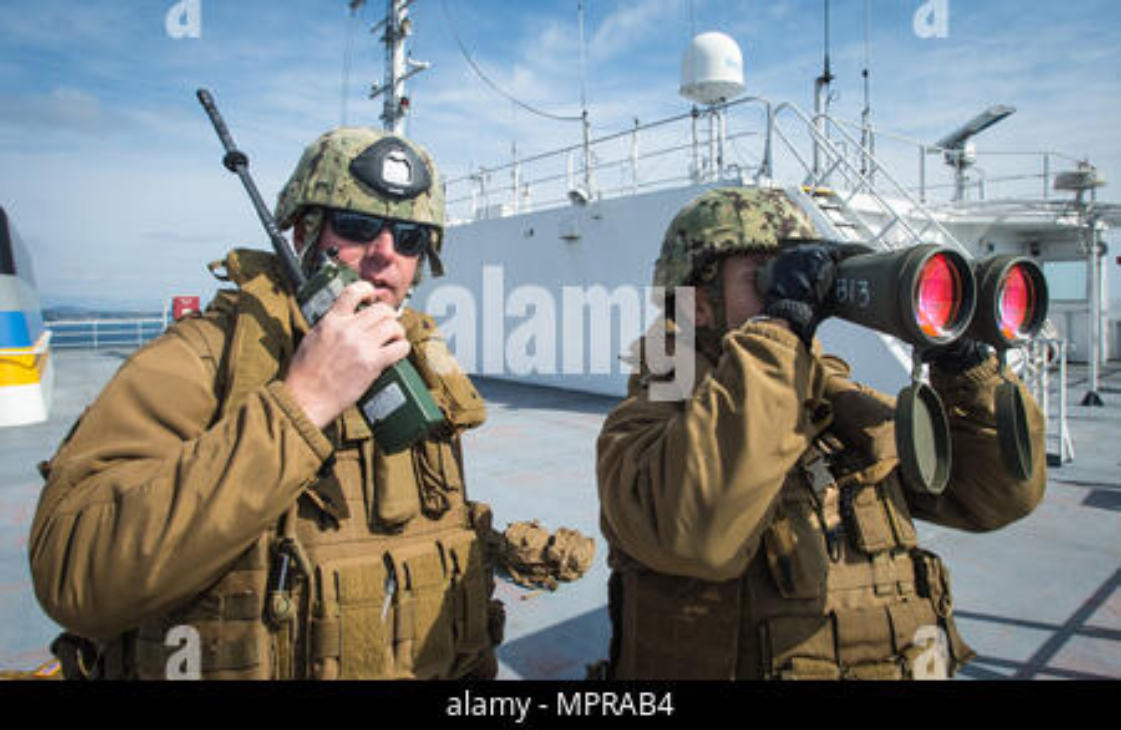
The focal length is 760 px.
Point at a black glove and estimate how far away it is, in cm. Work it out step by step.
Position in the image: (800, 287)
Edge pixels: (790, 327), (813, 245)
Size in pixels = √((813 - 790)² + (327 - 245)²) = 85 px
Actual size ≈ 11.1 cm
Depth = focal length × actual size / size in pixels = 760 × 11.1 / 85 = 99.2 cm
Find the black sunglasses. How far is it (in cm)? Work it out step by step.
Position in the image: (377, 225)
Edge pixels: (327, 218), (432, 242)
Size in pixels = √((432 - 327)² + (242 - 218)²) = 108 px
Actual size ≈ 17.3 cm
Depth = focal length × actual size / size in pixels = 760 × 17.3 / 108 = 121.7 cm
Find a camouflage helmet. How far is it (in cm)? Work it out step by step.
Position in the image: (367, 180)
Edge pixels: (292, 173), (442, 190)
Size in pixels = √((442 - 292)² + (190 - 173)²) = 151 px
Actual size ≈ 24.7 cm
Depth = focal length × actual size / size in pixels = 760 × 24.7 / 151 = 124.3 cm
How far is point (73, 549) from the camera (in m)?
0.82
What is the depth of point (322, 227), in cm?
123.9
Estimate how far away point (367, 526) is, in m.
1.12
